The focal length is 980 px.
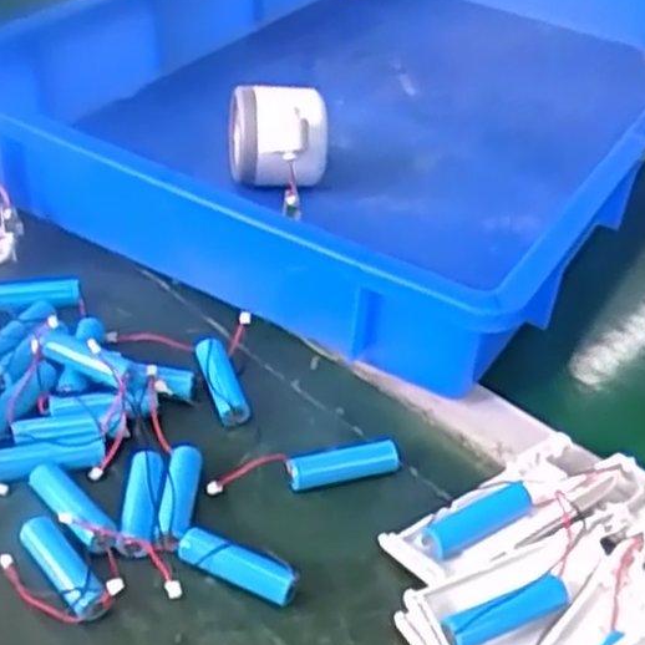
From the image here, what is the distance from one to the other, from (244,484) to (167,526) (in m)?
0.04

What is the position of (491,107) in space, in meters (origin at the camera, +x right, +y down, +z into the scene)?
(0.123, -0.155, 0.720)

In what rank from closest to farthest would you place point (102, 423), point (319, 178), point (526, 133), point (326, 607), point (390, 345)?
1. point (326, 607)
2. point (102, 423)
3. point (390, 345)
4. point (319, 178)
5. point (526, 133)

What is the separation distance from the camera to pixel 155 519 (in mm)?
394

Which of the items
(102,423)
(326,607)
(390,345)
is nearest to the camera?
(326,607)

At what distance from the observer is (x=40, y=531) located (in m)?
0.39

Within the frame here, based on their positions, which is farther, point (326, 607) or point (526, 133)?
point (526, 133)

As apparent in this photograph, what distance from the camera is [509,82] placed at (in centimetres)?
75.3

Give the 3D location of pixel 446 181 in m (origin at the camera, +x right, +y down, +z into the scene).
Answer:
(0.078, -0.088, 0.621)

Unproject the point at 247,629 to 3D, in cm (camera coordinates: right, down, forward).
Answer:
(-2.9, 11.9, 37.2)

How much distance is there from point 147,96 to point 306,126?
172 millimetres

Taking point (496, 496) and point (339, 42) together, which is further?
point (339, 42)

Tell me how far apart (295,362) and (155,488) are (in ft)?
0.38

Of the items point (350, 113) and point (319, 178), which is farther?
point (350, 113)

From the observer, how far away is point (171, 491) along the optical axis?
410 millimetres

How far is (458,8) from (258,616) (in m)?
0.64

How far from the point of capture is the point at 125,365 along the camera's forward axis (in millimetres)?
443

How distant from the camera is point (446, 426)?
0.46 meters

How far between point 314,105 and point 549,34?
1.104ft

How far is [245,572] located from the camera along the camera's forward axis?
0.38 metres

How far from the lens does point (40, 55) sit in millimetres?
614

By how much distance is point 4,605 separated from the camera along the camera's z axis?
0.37m

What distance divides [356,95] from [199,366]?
1.151ft
